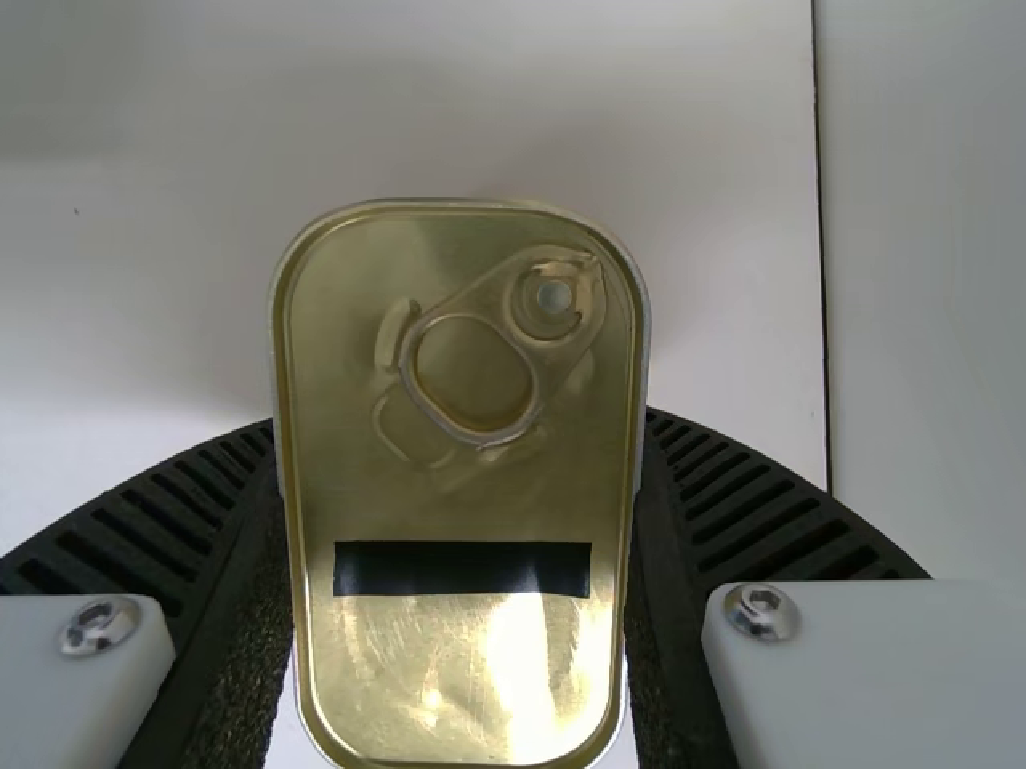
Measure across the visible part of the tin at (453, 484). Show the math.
Physical size ≈ 5.0 cm
Edges: (281, 484), (638, 484)
Size in pixels = 638 − 281 = 357 px
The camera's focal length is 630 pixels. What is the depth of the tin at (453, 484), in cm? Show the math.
Depth = focal length × physical size / size in pixels = 630 × 5.0 / 357 = 8.8 cm
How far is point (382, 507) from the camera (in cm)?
8.9
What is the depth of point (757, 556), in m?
0.077
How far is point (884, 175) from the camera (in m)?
0.146
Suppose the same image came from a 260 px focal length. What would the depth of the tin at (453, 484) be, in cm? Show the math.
Depth = focal length × physical size / size in pixels = 260 × 5.0 / 357 = 3.6 cm
